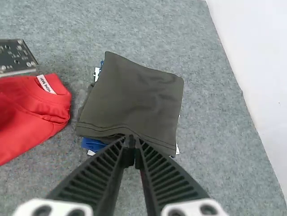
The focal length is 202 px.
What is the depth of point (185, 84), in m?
0.464
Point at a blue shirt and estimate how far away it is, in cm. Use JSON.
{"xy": [92, 144], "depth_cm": 30.2}
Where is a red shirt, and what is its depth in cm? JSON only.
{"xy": [27, 112], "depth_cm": 29.2}
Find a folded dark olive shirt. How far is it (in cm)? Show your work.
Pixel: (134, 101)
Edge pixels: (89, 92), (179, 112)
Span in the image = √((179 - 89)² + (112 - 92)²) = 92 px
True span ≈ 15.6 cm
Depth = focal length · true span / span in the image = 202 · 15.6 / 92 = 34.3 cm
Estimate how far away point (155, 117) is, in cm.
34.1
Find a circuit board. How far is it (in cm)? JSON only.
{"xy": [15, 54], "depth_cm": 20.4}
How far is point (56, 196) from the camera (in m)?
0.078
